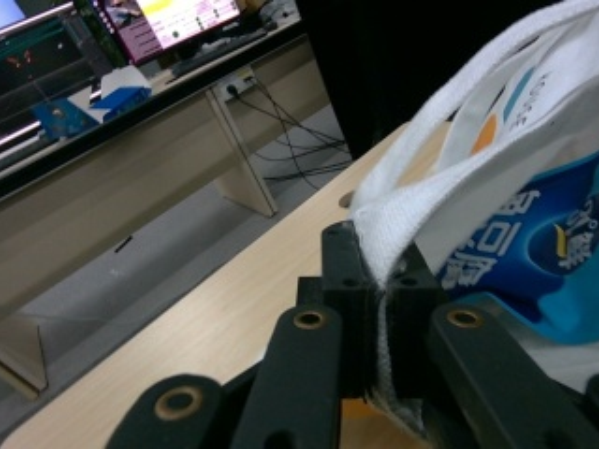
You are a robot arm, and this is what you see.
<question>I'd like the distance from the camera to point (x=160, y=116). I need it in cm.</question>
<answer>164.8cm</answer>
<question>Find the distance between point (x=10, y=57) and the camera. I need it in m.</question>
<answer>1.700m</answer>
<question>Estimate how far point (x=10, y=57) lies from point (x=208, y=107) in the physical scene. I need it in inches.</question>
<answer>31.1in</answer>
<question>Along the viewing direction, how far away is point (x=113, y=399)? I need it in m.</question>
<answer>0.485m</answer>
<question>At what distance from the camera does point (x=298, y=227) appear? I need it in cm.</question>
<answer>63.3cm</answer>
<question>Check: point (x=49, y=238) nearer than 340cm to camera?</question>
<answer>yes</answer>
